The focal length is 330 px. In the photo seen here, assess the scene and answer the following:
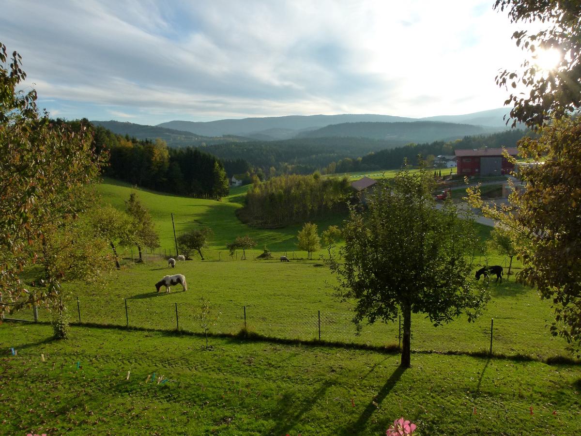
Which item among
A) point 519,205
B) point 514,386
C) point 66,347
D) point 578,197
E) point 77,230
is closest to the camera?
point 578,197

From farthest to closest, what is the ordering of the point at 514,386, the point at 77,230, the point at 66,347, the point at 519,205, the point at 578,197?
the point at 77,230
the point at 66,347
the point at 514,386
the point at 519,205
the point at 578,197

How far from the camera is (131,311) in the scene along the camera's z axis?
79.9ft

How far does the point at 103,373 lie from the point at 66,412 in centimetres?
260

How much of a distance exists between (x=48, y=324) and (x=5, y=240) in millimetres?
17995

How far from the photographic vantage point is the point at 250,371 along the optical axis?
47.3 feet

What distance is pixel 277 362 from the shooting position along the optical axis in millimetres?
15391

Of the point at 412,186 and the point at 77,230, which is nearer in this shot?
the point at 412,186

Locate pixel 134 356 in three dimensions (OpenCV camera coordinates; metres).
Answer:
(-7.64, 6.79, 16.02)

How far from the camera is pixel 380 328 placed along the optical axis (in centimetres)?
2059

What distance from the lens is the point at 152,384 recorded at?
13.5 metres

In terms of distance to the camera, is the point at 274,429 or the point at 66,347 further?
the point at 66,347

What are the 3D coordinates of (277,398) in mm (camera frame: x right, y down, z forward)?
(-488, 6876, 12438)

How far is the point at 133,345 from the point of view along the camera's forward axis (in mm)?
17500

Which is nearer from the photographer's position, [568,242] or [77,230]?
[568,242]

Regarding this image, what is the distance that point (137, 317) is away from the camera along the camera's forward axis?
22922 mm

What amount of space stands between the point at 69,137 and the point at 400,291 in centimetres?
1579

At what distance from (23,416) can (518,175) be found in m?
17.6

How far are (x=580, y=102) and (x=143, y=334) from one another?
846 inches

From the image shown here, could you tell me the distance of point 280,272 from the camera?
3891 centimetres

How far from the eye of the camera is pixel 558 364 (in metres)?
15.1

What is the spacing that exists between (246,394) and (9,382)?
10.1m

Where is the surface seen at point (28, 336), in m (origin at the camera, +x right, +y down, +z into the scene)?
(-15.25, 6.93, 19.06)
